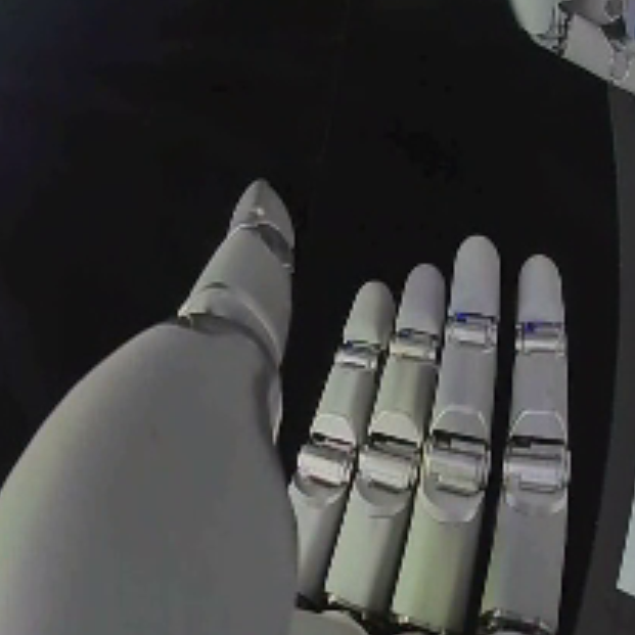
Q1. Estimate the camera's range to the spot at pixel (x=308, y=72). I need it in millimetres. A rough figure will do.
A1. 744 mm, roughly.

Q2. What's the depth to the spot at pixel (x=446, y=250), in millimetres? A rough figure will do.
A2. It's 637 mm away.

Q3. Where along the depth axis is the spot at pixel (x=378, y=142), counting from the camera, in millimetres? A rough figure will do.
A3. Depth: 694 mm.

